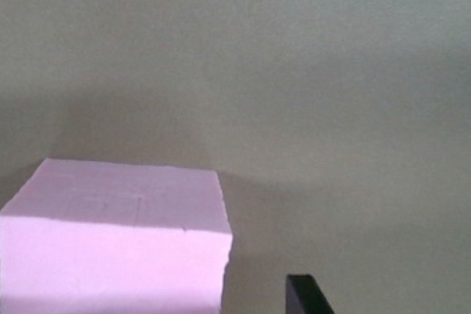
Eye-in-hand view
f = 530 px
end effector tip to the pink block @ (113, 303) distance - 29 millimetres
